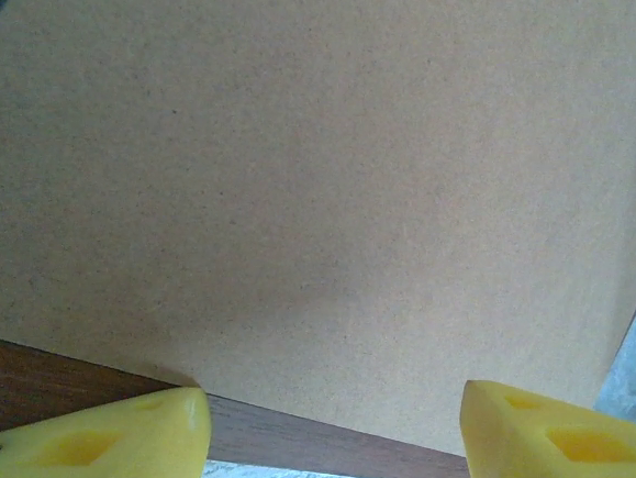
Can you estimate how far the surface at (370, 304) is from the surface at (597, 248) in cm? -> 14.9 centimetres.
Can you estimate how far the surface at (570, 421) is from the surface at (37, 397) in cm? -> 9.5 centimetres.
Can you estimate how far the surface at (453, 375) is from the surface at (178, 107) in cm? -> 13.4 centimetres.
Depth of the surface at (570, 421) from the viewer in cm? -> 6.9 centimetres.
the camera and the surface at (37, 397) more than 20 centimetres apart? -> No.
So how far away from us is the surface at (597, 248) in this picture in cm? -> 20.9 centimetres.
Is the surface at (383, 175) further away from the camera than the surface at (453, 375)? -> No.
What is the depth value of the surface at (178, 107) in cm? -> 8.2 centimetres.
